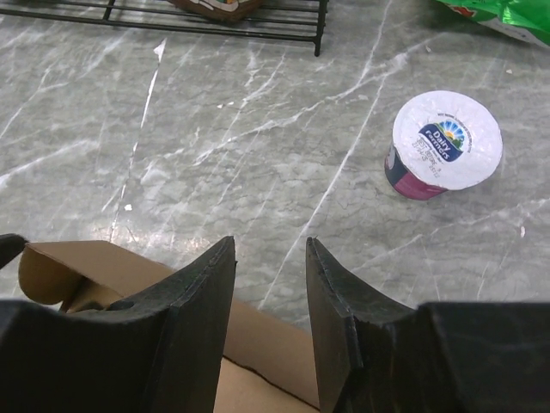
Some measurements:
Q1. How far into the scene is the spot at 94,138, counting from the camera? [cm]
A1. approximately 30.8cm

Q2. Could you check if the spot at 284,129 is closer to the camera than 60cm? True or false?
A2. true

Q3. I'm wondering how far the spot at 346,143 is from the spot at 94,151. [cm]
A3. approximately 22.7cm

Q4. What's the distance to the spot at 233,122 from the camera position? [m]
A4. approximately 0.308m

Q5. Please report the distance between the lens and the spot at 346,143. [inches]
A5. approximately 11.8in

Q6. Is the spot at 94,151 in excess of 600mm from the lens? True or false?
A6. false

